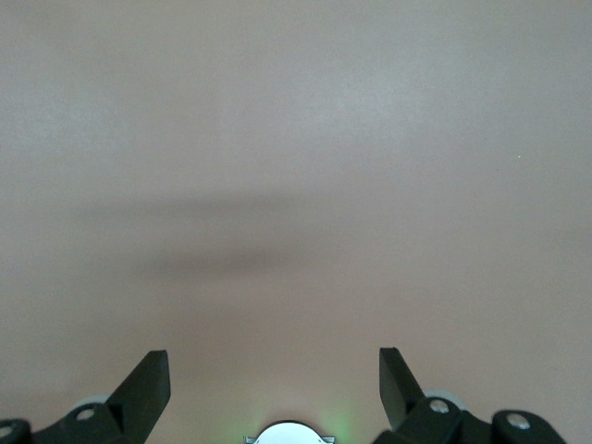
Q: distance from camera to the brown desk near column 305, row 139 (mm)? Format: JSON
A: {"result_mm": 603}
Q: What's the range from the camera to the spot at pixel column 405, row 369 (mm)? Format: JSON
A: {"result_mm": 130}
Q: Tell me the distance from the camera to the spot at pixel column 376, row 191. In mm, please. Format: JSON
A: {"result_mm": 619}
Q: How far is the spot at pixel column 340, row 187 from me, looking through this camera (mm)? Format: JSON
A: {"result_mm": 619}
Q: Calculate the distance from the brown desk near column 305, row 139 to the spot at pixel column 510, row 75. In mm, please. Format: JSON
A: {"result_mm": 343}
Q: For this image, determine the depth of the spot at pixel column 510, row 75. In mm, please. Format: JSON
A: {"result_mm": 569}
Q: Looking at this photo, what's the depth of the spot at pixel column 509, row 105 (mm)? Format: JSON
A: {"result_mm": 580}
